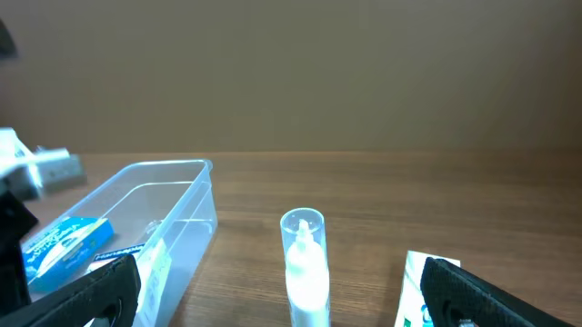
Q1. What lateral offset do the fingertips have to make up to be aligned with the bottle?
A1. 0.008 m to the right

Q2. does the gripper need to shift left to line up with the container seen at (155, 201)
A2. Yes

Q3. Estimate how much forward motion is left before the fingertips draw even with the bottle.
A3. 0.079 m

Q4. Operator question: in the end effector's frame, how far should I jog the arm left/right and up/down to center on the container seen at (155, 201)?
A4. 0.198 m to the left / 0.160 m down

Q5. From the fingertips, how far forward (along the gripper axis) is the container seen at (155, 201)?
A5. 0.296 m

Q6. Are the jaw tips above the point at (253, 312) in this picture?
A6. Yes

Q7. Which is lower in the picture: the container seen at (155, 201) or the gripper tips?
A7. The gripper tips

